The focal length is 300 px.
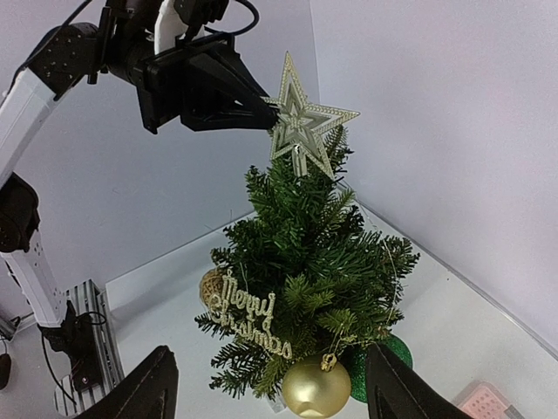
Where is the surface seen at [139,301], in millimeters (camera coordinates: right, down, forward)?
(-317, 216, 640)

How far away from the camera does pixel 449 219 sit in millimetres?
562

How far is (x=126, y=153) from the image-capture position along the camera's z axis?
58.0 cm

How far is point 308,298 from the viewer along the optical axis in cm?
21.6

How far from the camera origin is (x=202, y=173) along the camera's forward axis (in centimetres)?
70.1

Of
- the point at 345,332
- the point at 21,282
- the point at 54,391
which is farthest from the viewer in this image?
the point at 54,391

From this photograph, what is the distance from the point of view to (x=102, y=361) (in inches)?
19.96

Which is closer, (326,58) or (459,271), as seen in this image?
(459,271)

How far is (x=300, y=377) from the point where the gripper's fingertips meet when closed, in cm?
14.2

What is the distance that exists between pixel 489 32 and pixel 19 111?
2.062 feet

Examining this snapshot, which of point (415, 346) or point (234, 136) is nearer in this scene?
point (415, 346)

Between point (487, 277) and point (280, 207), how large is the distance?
52.4 centimetres

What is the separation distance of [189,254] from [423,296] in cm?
56.2

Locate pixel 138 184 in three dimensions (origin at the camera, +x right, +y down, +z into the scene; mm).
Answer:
(-304, -57, 628)

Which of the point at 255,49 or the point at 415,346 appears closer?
the point at 415,346

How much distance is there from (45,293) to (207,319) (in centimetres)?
31.0

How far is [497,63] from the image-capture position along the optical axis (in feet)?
1.104

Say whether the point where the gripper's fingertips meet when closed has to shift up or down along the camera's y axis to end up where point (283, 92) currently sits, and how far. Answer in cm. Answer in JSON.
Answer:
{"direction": "up", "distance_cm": 13.1}

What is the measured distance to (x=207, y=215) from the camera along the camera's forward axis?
77.0 centimetres

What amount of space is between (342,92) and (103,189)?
1.976 ft

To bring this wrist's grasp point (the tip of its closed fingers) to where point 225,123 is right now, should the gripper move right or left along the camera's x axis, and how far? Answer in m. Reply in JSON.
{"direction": "left", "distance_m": 0.037}

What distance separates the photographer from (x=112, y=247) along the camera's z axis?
66.3 cm

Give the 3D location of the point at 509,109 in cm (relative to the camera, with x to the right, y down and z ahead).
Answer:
(37.3, -15.8, 35.3)

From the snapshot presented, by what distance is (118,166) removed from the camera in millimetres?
583

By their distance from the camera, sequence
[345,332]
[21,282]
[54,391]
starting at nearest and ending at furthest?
[345,332] → [21,282] → [54,391]

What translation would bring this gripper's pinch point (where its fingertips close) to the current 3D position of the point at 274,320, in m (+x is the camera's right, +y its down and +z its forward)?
(0.001, 0.034, 0.129)

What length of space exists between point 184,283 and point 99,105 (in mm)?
436
